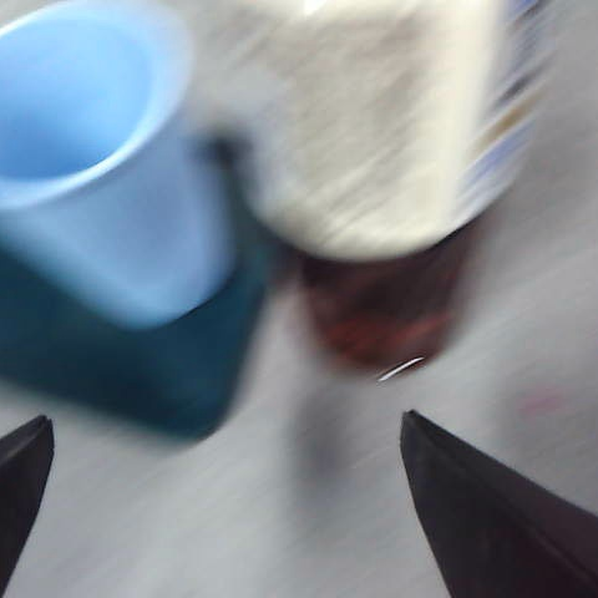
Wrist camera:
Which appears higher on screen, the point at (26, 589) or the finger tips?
The finger tips are higher in the camera image.
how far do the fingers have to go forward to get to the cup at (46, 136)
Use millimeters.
Still 124 mm.
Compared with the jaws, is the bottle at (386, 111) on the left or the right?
Right, that's it.
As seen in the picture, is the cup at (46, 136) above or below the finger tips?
In the picture, the cup at (46, 136) is above the finger tips.
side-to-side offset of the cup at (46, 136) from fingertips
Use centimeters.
7 cm left, approximately.
